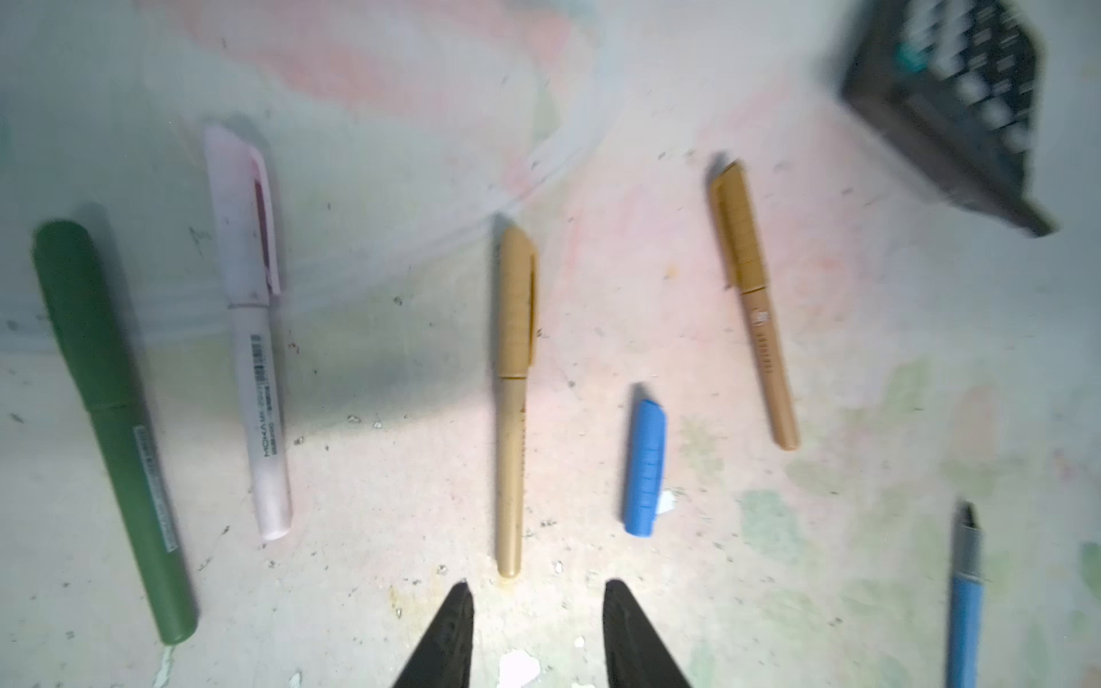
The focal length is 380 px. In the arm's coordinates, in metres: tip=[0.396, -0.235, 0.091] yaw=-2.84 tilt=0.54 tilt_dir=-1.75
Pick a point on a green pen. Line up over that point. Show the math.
Green pen: pixel (113, 428)
Going straight down, the gripper lands at: (483, 499)
Offset right in the image ≈ -0.129 m
Offset up in the image ≈ 0.036 m
Image right, in the arm's axes = (cos(yaw), sin(yaw)) = (cos(-2.84), sin(-2.84)) = (-0.955, -0.297)
Image up, in the arm's axes = (-sin(yaw), cos(yaw)) = (0.297, -0.955)
Move = offset right · image right + offset up · image up = -0.129 · (-0.955, -0.297) + 0.036 · (0.297, -0.955) = (0.134, 0.004) m
New position = tip + move = (0.396, -0.235) + (0.134, 0.004) = (0.530, -0.231) m
Distance to move = √(0.134² + 0.004²) = 0.134 m
Lined up to begin with (within 0.02 m)? 0.134 ≥ 0.02, so no
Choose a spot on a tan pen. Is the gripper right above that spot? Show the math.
Tan pen: pixel (514, 405)
Going straight down, the gripper lands at: (483, 499)
Offset right in the image ≈ 0.011 m
Offset up in the image ≈ 0.039 m
Image right, in the arm's axes = (cos(yaw), sin(yaw)) = (cos(-2.84), sin(-2.84)) = (-0.955, -0.297)
Image up, in the arm's axes = (-sin(yaw), cos(yaw)) = (0.297, -0.955)
Move = offset right · image right + offset up · image up = 0.011 · (-0.955, -0.297) + 0.039 · (0.297, -0.955) = (0.001, -0.041) m
New position = tip + move = (0.396, -0.235) + (0.001, -0.041) = (0.397, -0.276) m
Distance to move = √(0.001² + (-0.041)²) = 0.041 m
Lined up (within 0.02 m)? 0.041 ≥ 0.02, so no
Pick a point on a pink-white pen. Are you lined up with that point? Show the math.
Pink-white pen: pixel (256, 333)
Going straight down, the gripper lands at: (483, 499)
Offset right in the image ≈ -0.084 m
Offset up in the image ≈ 0.067 m
Image right, in the arm's axes = (cos(yaw), sin(yaw)) = (cos(-2.84), sin(-2.84)) = (-0.955, -0.297)
Image up, in the arm's axes = (-sin(yaw), cos(yaw)) = (0.297, -0.955)
Move = offset right · image right + offset up · image up = -0.084 · (-0.955, -0.297) + 0.067 · (0.297, -0.955) = (0.100, -0.039) m
New position = tip + move = (0.396, -0.235) + (0.100, -0.039) = (0.496, -0.274) m
Distance to move = √(0.100² + (-0.039)²) = 0.107 m
Lined up (within 0.02 m)? 0.107 ≥ 0.02, so no
